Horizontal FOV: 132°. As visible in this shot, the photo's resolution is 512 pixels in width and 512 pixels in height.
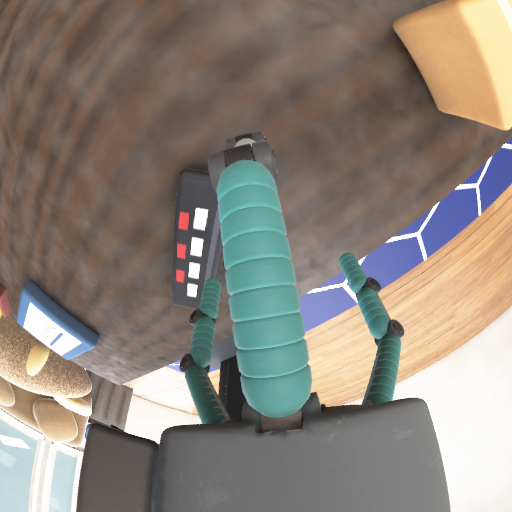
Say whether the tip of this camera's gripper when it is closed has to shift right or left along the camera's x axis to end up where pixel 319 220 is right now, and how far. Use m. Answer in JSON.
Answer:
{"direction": "right", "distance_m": 0.051}

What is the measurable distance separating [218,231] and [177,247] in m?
0.048

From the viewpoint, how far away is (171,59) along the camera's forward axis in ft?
0.387

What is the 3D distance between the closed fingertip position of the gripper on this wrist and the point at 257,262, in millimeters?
132

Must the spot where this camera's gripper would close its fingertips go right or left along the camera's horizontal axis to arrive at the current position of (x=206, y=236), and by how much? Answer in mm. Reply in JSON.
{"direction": "left", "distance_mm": 60}

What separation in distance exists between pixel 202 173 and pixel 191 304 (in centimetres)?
16.7

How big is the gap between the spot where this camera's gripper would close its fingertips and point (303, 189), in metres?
0.060

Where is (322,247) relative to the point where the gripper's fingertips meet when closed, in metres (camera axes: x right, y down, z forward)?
(0.060, 0.005, 0.061)

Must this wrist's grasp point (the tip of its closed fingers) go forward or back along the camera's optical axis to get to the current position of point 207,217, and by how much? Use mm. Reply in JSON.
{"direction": "forward", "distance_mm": 20}

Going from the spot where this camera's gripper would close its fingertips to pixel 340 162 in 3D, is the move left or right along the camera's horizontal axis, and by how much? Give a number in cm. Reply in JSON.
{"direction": "right", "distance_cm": 6.3}

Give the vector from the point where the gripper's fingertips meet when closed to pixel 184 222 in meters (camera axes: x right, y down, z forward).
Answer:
(-0.079, -0.017, 0.023)

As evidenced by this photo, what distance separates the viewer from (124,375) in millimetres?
507

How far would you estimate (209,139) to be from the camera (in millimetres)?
165

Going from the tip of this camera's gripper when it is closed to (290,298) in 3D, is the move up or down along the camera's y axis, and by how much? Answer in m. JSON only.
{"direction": "down", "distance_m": 0.022}

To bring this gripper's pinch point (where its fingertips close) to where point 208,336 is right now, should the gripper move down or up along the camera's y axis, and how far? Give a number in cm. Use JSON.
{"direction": "down", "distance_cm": 7.3}

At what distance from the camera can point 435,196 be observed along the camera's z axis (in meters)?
0.192

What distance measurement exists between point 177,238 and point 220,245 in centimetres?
4.3

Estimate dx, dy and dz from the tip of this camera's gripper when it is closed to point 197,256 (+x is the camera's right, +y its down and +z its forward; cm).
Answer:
(-7.3, 1.4, 4.7)

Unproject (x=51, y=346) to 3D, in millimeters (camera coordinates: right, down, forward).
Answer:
(-533, 236, 369)

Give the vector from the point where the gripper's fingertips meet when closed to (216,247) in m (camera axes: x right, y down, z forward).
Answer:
(-0.051, 0.006, 0.041)
